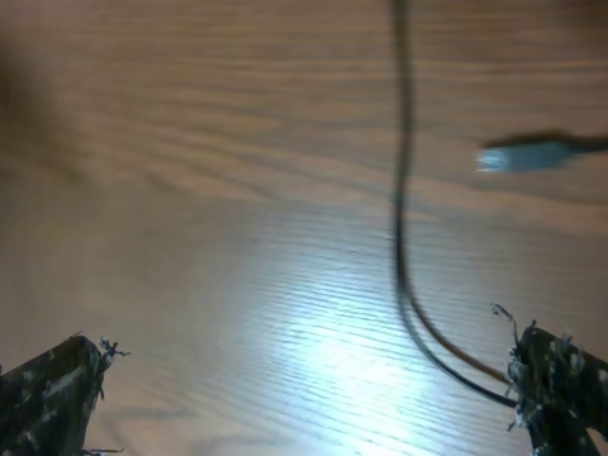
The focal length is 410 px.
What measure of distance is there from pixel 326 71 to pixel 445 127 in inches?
3.04

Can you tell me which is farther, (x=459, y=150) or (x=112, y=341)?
(x=112, y=341)

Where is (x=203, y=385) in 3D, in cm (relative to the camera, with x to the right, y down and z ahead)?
(-8.0, 12.5, 32.5)

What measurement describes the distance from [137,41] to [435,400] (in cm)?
31.5

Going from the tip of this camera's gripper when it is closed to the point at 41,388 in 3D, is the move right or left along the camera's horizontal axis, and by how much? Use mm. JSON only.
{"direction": "left", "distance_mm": 46}

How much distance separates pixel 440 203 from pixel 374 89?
0.250 ft

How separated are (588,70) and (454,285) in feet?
0.427

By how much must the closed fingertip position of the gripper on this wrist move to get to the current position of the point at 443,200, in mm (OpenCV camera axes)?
(82, -50, 142)

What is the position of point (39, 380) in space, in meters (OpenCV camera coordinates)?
(-0.049, 0.028, 0.074)

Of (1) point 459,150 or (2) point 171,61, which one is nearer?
(1) point 459,150

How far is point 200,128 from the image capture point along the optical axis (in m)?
0.281

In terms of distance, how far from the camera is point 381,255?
25.5 cm

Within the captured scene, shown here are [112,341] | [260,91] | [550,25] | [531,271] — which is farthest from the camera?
[112,341]

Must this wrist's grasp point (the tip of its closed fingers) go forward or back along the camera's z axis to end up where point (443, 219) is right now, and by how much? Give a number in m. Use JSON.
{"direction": "forward", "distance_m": 0.144}

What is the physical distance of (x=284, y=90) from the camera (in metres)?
0.257

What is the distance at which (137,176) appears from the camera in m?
0.307

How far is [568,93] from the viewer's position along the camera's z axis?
207 mm

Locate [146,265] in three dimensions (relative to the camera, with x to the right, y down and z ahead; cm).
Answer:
(-12.4, 2.9, 32.1)

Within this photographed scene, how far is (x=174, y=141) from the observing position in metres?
0.290

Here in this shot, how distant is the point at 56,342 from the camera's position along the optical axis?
37.5 centimetres

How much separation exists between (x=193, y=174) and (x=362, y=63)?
5.37 inches

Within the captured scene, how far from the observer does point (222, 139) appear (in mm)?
277

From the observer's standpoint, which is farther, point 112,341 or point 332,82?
point 112,341

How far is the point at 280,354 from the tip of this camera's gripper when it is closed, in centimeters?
20.8

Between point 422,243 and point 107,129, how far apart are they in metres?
0.244

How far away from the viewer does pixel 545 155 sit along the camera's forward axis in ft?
0.700

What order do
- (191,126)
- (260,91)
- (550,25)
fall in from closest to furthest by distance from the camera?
(550,25) → (260,91) → (191,126)
